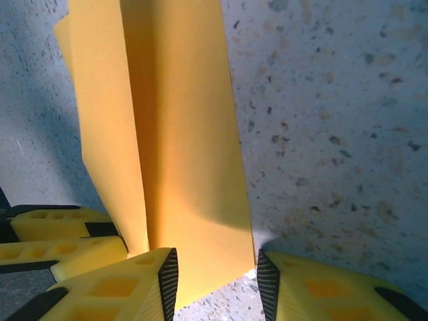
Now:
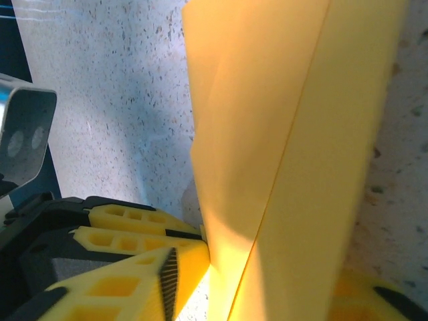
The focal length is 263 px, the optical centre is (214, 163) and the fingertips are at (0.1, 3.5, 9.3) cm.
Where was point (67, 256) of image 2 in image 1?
out of view
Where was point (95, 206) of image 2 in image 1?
[19, 214]
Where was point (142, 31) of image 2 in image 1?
[32, 54]
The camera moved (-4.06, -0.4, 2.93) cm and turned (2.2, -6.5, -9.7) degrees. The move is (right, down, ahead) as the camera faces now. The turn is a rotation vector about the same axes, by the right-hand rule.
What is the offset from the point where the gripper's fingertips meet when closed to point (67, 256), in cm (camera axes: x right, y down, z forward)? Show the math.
Same point in image 1: out of view, so can't triangulate
Depth ~ 9.6 cm
Right of the camera ~ -5.5 cm
Down from the camera ~ 3.5 cm
Offset = (right, down, depth) - fingertips = (-5.5, 3.5, 9.6) - (0.1, 3.5, 9.3) = (-5.6, 0.0, 0.3) cm
Between the fingers? no
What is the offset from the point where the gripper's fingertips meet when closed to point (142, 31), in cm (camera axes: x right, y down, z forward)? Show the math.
Same point in image 1: (32, 54)
Lens distortion: small
Corrected for the turn = (32, 54) rotated by (-2.2, 6.5, 9.7) degrees = (93, 48)
Disparity in x = 93 - 142 = -49 px
Pixels from centre = 93 - 214 = -121 px
Depth = (focal length * move right - pixels from centre * move ahead) / disparity = (263 * (-4.06) - (-121) * 2.93) / (-49) = (-1067.78 - (-354.53)) / (-49) = -713.25 / (-49) = 14.6 cm
Right of the camera = (x - centre x) * depth / focal length = (142 - 214) * 14.6 / 263 = -4.0 cm
Down from the camera = (y - centre y) * depth / focal length = (31 - 163) * 14.6 / 263 = -7.3 cm
Offset = (right, down, depth) - fingertips = (-4.0, -7.3, 14.6) - (0.1, 3.5, 9.3) = (-4.1, -10.8, 5.3) cm
Between the fingers? no
